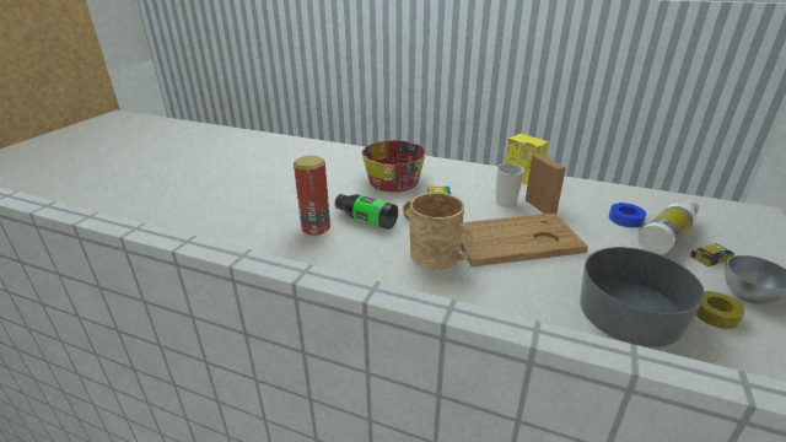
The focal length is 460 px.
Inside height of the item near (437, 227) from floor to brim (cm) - 9 centimeters
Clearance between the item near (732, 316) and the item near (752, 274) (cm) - 2 centimeters
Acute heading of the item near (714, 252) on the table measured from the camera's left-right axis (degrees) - 22°
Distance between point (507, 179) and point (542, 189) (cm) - 7 centimeters
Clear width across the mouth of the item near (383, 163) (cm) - 13 centimeters
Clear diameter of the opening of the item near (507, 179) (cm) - 5 centimeters
